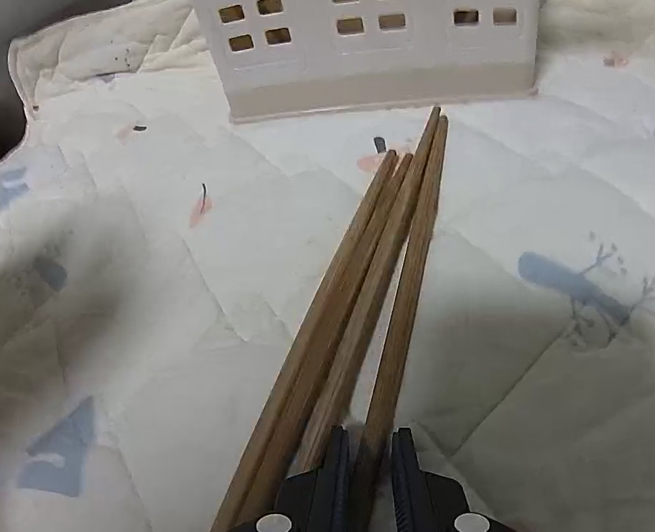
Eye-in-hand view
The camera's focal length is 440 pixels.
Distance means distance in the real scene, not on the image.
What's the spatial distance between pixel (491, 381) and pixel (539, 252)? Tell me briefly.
Straight-line distance, pixel (491, 381) to pixel (539, 252): 59 millimeters.
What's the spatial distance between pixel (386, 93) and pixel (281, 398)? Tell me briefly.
Straight-line distance, pixel (386, 93) to pixel (281, 398): 185 millimeters.
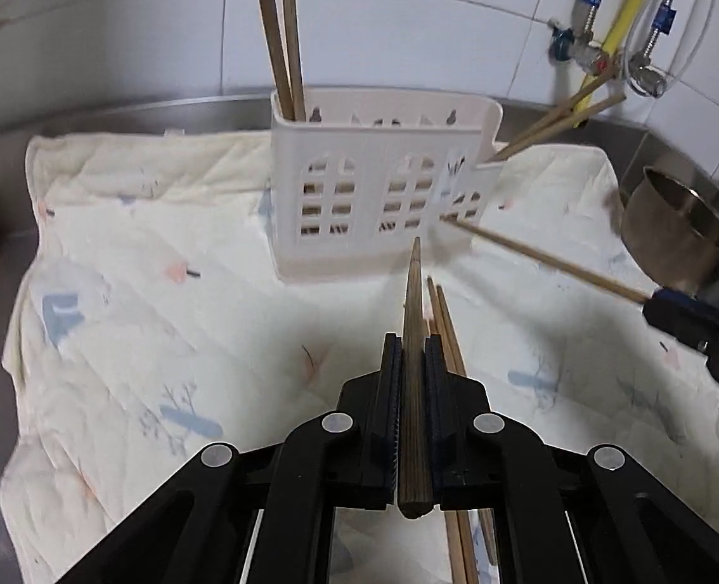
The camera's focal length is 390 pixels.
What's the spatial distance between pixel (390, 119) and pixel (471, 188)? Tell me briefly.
Straight-line distance, pixel (390, 119) to pixel (471, 188): 89 millimeters.
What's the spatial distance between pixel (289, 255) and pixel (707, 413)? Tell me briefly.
Straight-line distance, pixel (289, 255) to pixel (707, 413): 425 millimeters.
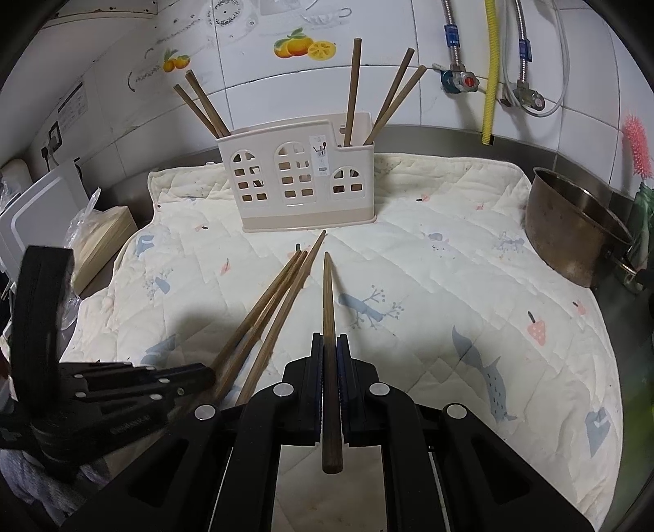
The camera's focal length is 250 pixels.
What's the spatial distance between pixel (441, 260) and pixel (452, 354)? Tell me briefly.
Straight-line distance, pixel (441, 260) to pixel (452, 354): 119 millimeters.
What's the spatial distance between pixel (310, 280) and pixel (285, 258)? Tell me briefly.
Straight-line distance, pixel (310, 280) to pixel (285, 258): 53 millimeters.
